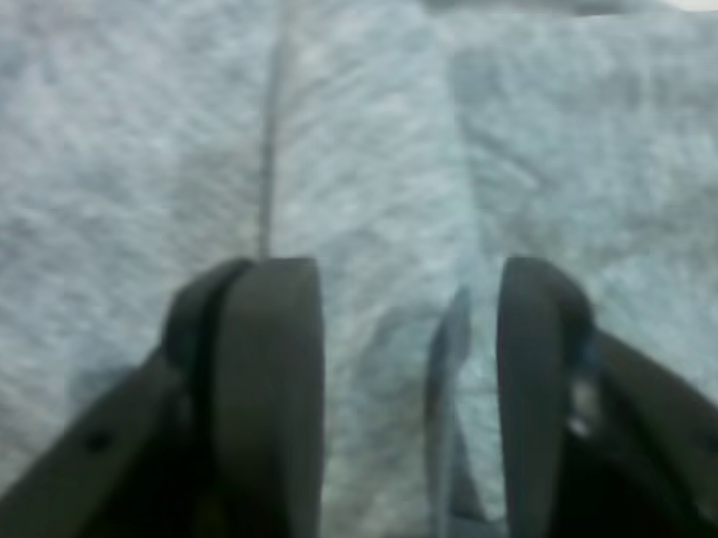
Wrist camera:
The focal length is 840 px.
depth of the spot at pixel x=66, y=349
about 157 mm
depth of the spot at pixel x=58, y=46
about 159 mm
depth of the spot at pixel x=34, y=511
about 73 mm
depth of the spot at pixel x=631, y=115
about 168 mm
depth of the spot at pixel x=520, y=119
about 163 mm
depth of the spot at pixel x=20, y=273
about 158 mm
